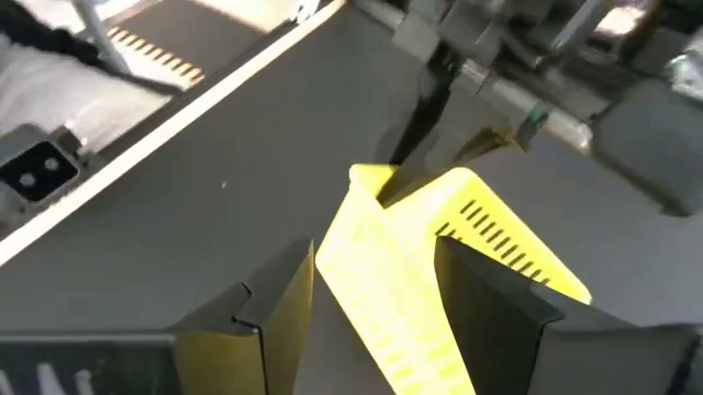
> Is the yellow basket located at (377,248) within 0.3 in of the gripper's line of approach?
Nope.
> Along the direction of approach, how far does the yellow basket located at (377,248) lie ahead of the tips in inches?
1.7 in.
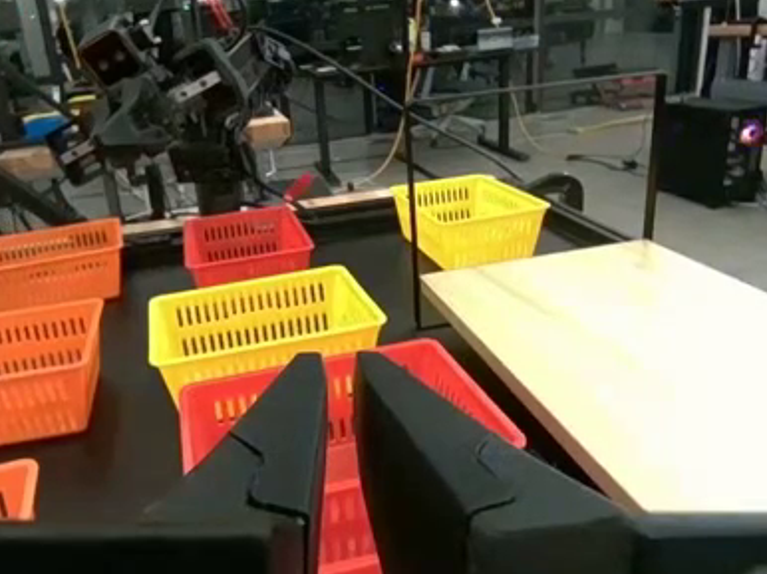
> Along the direction of approach, how far does the yellow basket located at (235,328) lie ahead of the tips in inches?
14.2 in.
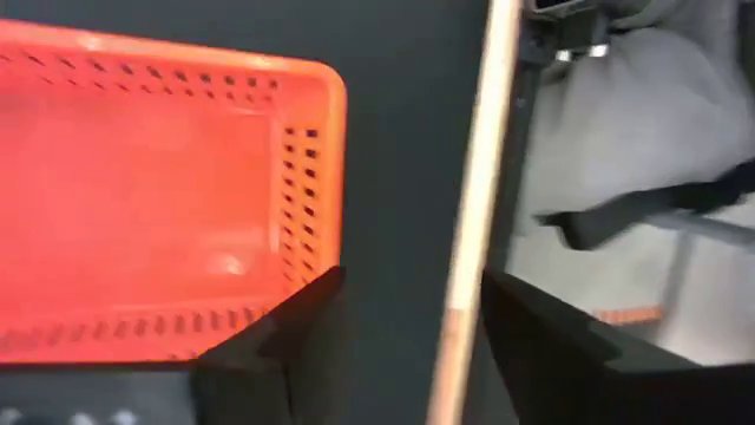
> Along the direction of approach, how far does the orange basket located at (171,151) lie ahead of the tips in inches?
2.4 in.
